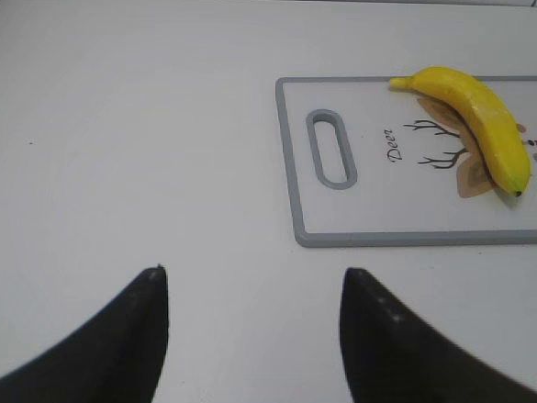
**Question:** Ignoring left-right and up-down, how far ahead of the fingers along the gripper's axis is the banana near x=485, y=113 (inches)?
**Answer:** 14.0

**Question:** Would the gripper have to move left or right to meet the banana near x=485, y=113?
**Answer:** right

